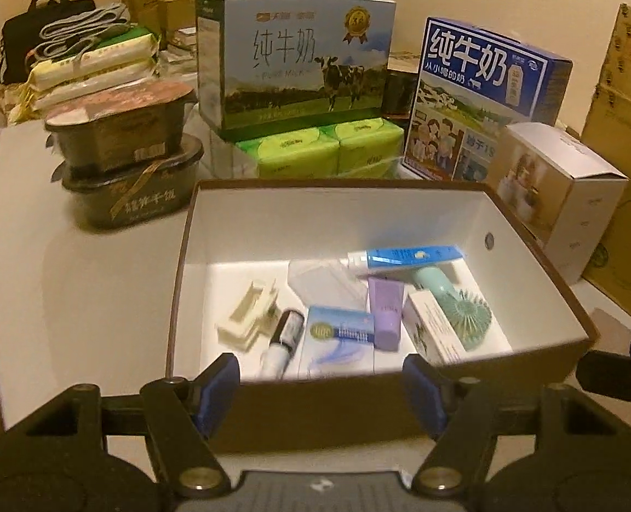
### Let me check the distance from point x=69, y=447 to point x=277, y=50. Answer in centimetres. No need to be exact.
52 centimetres

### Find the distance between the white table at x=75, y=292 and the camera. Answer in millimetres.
425 millimetres

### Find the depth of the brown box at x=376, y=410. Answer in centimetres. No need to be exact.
28 centimetres

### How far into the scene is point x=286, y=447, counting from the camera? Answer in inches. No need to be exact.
12 inches

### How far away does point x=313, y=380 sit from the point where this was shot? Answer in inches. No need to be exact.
9 inches

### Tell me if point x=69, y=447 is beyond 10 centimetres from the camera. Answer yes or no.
no

